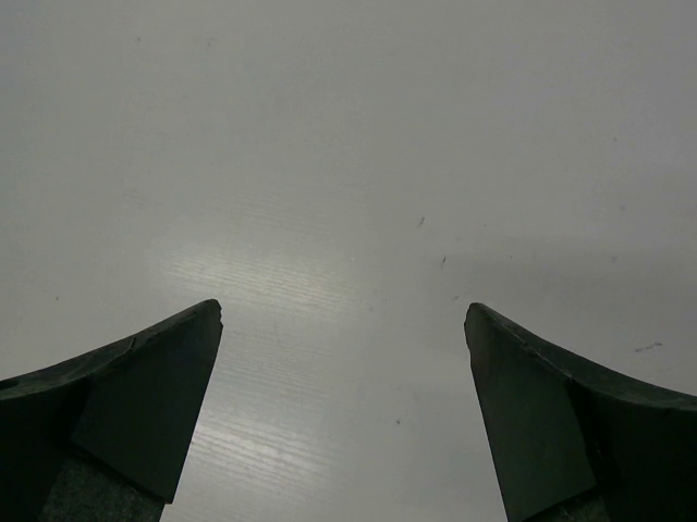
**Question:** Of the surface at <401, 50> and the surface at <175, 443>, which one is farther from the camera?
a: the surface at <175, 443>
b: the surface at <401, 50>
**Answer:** b

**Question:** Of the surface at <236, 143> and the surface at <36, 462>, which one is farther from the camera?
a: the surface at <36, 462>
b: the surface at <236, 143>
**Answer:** b

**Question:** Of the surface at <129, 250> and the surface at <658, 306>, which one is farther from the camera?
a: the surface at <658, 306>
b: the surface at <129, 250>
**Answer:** b

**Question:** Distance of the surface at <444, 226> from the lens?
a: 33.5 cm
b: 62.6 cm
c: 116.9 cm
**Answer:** a

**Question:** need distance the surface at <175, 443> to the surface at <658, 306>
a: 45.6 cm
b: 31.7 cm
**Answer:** b

